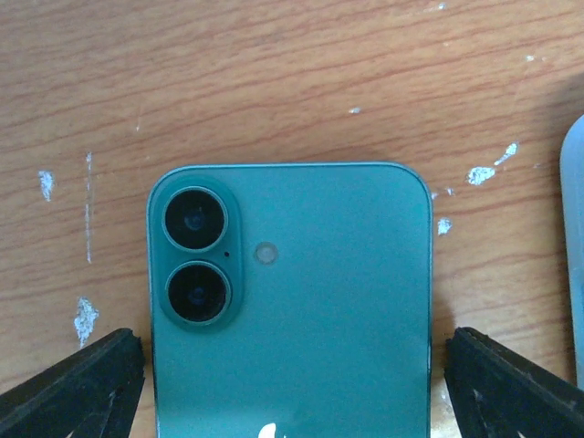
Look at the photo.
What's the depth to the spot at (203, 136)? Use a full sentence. The estimated depth of the spot at (203, 136) from the camera is 9.4 cm.
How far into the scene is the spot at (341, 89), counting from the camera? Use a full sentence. Seen from the camera, the spot at (341, 89) lies at a depth of 9.2 cm.
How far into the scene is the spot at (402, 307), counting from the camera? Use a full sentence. The spot at (402, 307) lies at roughly 8.9 cm from the camera.
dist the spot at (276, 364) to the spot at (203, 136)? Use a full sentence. A straight line from the spot at (276, 364) to the spot at (203, 136) would be 6.2 cm long.
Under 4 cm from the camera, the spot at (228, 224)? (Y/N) N.
